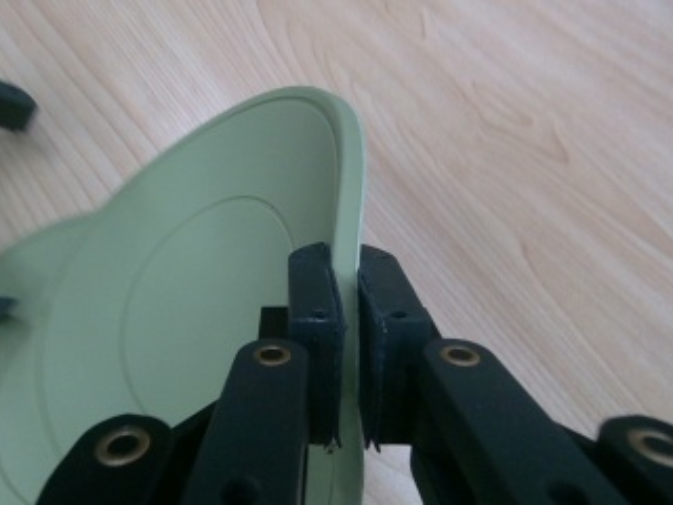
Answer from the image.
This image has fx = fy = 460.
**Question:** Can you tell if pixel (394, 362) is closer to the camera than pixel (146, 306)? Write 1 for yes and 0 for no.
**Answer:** 1

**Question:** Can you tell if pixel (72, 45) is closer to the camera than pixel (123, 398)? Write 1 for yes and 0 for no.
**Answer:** 0

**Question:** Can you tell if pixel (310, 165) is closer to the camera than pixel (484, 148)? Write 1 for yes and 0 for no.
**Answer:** 1

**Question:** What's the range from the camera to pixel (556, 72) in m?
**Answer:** 0.248

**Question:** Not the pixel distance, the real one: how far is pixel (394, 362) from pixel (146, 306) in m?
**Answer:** 0.117

